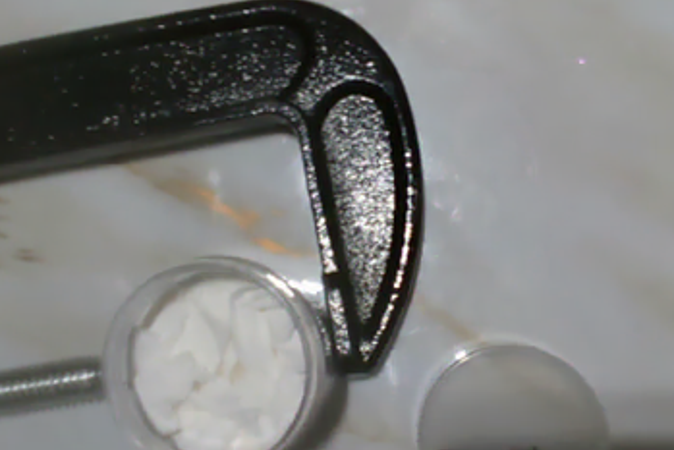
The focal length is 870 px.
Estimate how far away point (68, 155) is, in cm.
32.0
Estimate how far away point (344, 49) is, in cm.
31.3
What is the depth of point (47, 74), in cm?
32.1
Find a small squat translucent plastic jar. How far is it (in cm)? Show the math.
Pixel: (174, 281)
Opposite edges: (138, 288), (294, 443)
Apparent span = √((294 - 138)² + (443 - 288)²) = 220 px
True span ≈ 6.6 cm
Depth = focal length · true span / apparent span = 870 · 6.6 / 220 = 26.1 cm
